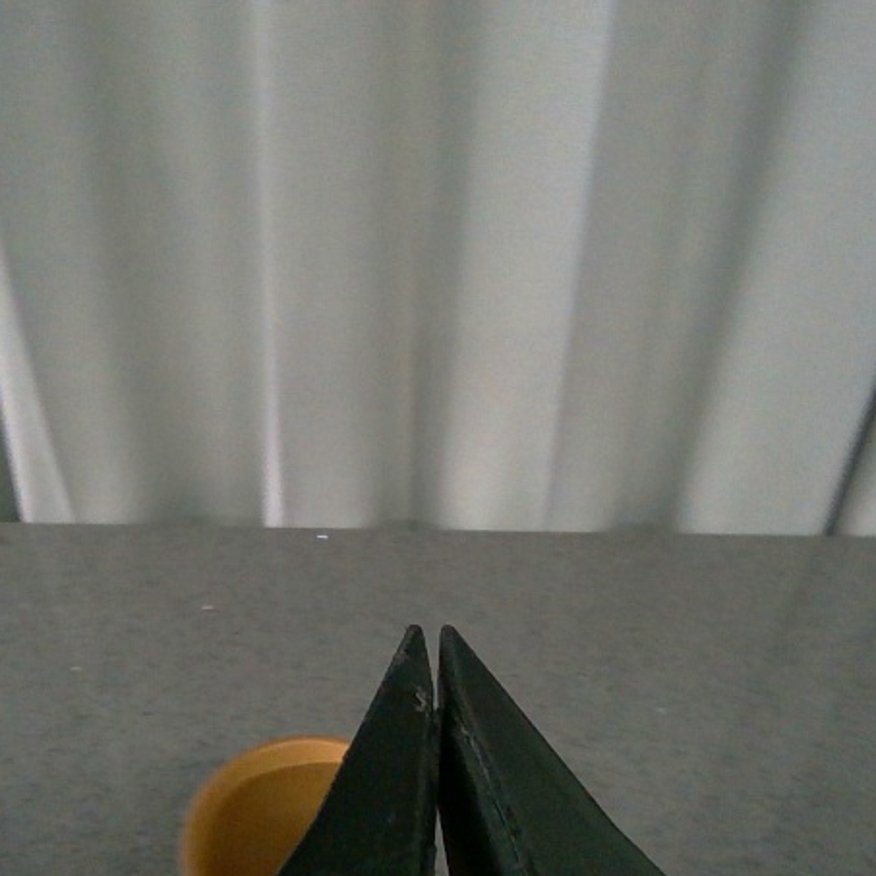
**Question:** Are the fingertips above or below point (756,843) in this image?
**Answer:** above

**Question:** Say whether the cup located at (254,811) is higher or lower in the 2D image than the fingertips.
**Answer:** lower

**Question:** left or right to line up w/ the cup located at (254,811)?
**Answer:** left

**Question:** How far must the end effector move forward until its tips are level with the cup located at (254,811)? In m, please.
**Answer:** 0.109

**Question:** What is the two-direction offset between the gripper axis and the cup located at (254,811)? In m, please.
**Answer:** 0.043 left / 0.182 down

